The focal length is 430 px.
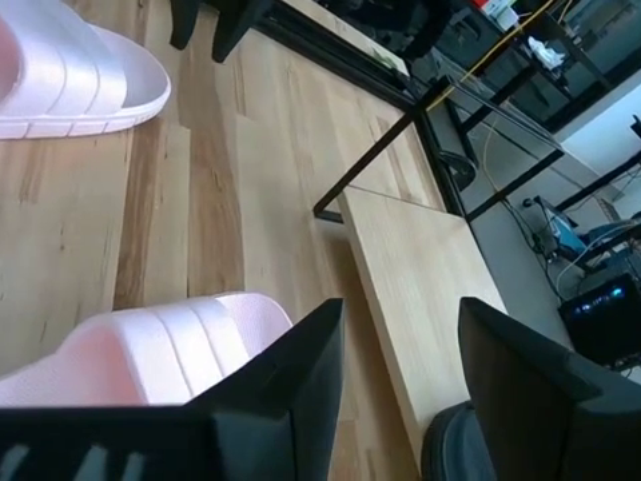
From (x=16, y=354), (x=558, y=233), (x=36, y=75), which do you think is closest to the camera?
(x=16, y=354)

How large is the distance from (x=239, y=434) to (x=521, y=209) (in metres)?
3.688

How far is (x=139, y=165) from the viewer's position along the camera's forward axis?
338 mm

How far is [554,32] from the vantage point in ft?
8.500

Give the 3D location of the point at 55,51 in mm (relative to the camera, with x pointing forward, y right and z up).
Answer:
(270, -154, 111)

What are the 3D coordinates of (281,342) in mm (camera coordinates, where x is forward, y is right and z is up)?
(80, -7, -19)

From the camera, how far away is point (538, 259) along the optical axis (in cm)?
300.9

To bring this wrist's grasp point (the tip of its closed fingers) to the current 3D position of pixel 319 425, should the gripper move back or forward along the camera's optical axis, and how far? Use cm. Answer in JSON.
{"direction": "back", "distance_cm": 3.1}

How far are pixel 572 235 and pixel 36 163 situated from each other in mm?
3642

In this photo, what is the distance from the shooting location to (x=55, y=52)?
0.270 meters

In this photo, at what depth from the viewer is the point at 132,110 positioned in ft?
1.088

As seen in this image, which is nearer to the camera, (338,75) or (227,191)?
(227,191)

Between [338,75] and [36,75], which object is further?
[338,75]

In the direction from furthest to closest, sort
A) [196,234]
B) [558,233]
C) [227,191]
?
[558,233] → [227,191] → [196,234]

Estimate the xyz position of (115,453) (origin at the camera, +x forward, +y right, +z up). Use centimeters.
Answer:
(3.8, -1.7, -1.8)

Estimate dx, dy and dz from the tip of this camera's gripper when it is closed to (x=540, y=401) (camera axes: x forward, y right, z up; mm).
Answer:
(-43, 12, -7)

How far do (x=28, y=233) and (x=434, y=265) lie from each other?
12.55 inches

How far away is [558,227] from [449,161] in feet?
9.900

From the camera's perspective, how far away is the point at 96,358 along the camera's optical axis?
0.689 ft

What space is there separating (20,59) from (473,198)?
2885 millimetres

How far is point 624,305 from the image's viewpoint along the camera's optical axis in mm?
2465

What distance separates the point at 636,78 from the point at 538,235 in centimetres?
243.6

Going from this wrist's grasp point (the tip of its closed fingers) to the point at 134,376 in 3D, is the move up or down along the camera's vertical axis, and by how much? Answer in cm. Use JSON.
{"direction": "down", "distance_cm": 4.2}

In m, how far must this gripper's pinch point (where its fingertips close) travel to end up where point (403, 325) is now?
0.245

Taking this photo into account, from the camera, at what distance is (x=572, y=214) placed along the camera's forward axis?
11.353 feet

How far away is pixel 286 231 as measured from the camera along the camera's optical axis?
387 mm

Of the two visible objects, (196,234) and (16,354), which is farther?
(196,234)
